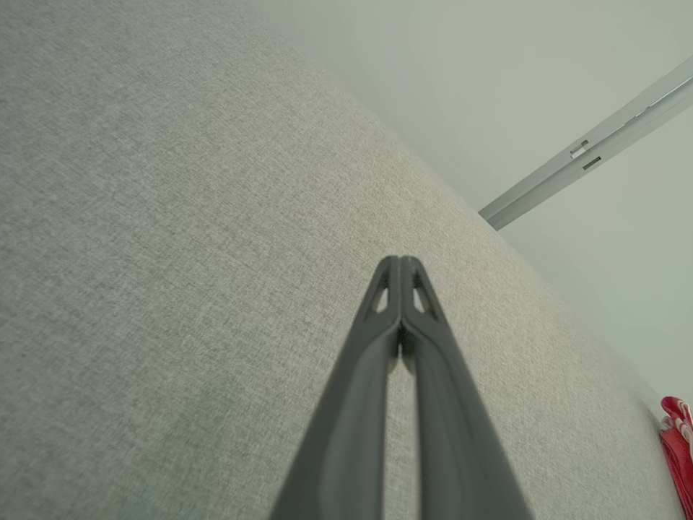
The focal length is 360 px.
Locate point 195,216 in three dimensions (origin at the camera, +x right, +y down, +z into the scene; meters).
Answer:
(-0.075, -0.022, 0.184)

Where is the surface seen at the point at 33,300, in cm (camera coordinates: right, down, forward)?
(-11.1, 1.5, 13.4)

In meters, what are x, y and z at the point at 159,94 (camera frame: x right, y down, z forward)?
(-0.108, -0.096, 0.210)

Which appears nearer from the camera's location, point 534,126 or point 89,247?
point 89,247

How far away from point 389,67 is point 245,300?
0.60 m

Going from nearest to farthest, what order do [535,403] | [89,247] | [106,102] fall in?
[89,247] < [106,102] < [535,403]

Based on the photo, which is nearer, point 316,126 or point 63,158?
point 63,158

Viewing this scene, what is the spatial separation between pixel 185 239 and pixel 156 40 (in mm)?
153

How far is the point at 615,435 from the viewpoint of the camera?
33.3 cm

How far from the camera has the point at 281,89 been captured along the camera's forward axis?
0.29 metres

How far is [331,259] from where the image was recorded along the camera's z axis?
22.0 cm

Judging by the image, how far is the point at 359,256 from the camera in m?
0.24

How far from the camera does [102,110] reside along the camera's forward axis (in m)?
0.18

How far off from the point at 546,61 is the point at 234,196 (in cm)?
60.6

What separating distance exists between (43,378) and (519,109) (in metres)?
0.71

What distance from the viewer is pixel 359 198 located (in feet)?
0.88

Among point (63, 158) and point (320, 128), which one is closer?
point (63, 158)

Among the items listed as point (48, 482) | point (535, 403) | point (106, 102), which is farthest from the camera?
point (535, 403)

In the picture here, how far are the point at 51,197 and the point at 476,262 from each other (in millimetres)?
310

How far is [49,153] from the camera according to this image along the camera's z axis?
159 mm

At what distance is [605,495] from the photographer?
0.885 feet

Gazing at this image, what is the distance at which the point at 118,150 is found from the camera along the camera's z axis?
177mm

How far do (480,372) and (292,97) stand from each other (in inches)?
10.35
